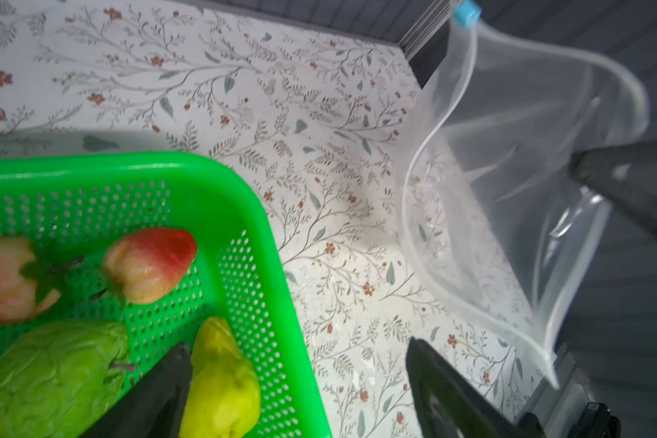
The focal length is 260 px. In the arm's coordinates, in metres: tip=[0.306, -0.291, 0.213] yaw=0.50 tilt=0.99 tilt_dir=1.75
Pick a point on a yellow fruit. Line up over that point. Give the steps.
Yellow fruit: at (223, 402)
Where the gripper would land: (219, 350)
Offset right in the image ≈ 0.002 m
Offset up in the image ≈ -0.031 m
Image right, in the arm's axes = (cos(yaw), sin(yaw)) = (cos(0.50), sin(0.50)) = (0.878, 0.479)
Image up, in the arm's axes = (-sin(yaw), cos(yaw)) = (-0.479, 0.878)
Move = offset right · image right + offset up · image up = 0.002 · (0.878, 0.479) + (-0.031) · (-0.479, 0.878) = (0.017, -0.026) m
Target = tip + move = (0.306, -0.291) + (0.017, -0.026) = (0.323, -0.317) m
Length of the move = √(0.017² + (-0.026)²) = 0.031 m
Already lined up (within 0.02 m)? 0.031 ≥ 0.02, so no
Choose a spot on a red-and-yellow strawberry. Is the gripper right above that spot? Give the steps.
Red-and-yellow strawberry: at (149, 259)
Where the gripper would land: (219, 350)
Offset right in the image ≈ -0.064 m
Offset up in the image ≈ 0.061 m
Image right, in the arm's axes = (cos(yaw), sin(yaw)) = (cos(0.50), sin(0.50)) = (0.878, 0.479)
Image up, in the arm's axes = (-sin(yaw), cos(yaw)) = (-0.479, 0.878)
Move = offset right · image right + offset up · image up = -0.064 · (0.878, 0.479) + 0.061 · (-0.479, 0.878) = (-0.085, 0.023) m
Target = tip + move = (0.306, -0.291) + (-0.085, 0.023) = (0.221, -0.268) m
Length of the move = √((-0.085)² + 0.023²) = 0.088 m
Lined up (within 0.02 m)? 0.088 ≥ 0.02, so no
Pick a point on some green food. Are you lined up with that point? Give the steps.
Green food: at (54, 384)
Where the gripper would land: (219, 350)
Offset right in the image ≈ -0.095 m
Offset up in the image ≈ -0.014 m
Image right, in the arm's axes = (cos(yaw), sin(yaw)) = (cos(0.50), sin(0.50)) = (0.878, 0.479)
Image up, in the arm's axes = (-sin(yaw), cos(yaw)) = (-0.479, 0.878)
Move = offset right · image right + offset up · image up = -0.095 · (0.878, 0.479) + (-0.014) · (-0.479, 0.878) = (-0.077, -0.058) m
Target = tip + move = (0.306, -0.291) + (-0.077, -0.058) = (0.229, -0.349) m
Length of the move = √((-0.077)² + (-0.058)²) = 0.096 m
Lined up (within 0.02 m)? 0.096 ≥ 0.02, so no
